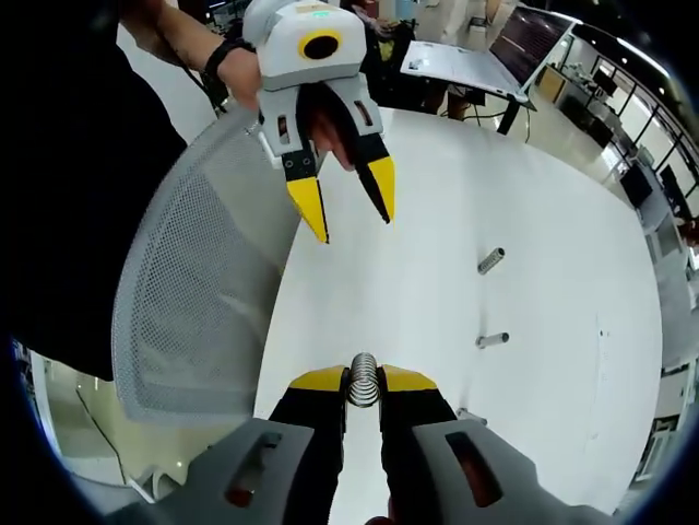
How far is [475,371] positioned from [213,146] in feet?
1.443

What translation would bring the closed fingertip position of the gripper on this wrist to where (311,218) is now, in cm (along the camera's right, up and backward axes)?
(-3.6, 9.5, -2.5)

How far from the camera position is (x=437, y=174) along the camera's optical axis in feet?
1.219

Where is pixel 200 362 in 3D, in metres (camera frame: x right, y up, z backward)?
(-0.194, -0.116, -0.216)

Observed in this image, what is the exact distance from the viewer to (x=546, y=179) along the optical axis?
1.271ft

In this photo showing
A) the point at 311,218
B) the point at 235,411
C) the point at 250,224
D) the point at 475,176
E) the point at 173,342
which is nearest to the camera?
the point at 311,218

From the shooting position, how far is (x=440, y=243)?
31.7 centimetres

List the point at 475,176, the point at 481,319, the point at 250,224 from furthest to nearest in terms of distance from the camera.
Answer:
the point at 475,176 → the point at 250,224 → the point at 481,319

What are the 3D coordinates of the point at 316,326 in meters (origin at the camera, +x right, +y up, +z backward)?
(-0.053, -0.072, -0.274)

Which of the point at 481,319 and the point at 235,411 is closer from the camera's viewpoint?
the point at 235,411

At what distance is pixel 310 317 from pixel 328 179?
226 mm

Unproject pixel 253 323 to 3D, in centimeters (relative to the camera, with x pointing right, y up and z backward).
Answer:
(-16.2, -8.6, -32.2)

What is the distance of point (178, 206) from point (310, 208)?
18.5 centimetres

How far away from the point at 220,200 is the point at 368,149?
22.1cm

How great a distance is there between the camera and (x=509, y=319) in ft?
0.889

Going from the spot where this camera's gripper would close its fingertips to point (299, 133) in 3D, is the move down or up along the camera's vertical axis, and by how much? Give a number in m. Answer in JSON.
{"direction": "up", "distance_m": 0.157}

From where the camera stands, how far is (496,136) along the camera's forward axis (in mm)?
439

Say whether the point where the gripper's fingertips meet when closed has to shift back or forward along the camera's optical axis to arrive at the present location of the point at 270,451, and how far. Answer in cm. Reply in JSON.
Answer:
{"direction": "back", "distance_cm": 8.1}

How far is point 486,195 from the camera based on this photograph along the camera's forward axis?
35.6 cm

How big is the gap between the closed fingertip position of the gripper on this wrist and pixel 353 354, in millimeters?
142

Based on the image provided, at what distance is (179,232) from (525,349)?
1.565 ft

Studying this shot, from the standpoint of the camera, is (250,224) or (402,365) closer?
(402,365)

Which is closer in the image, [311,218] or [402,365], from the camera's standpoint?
[311,218]

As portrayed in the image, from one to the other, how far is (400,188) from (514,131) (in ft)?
7.816

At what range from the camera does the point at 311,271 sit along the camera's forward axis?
11.89 inches

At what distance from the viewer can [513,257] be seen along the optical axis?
1.011 feet

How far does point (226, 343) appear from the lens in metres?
0.268
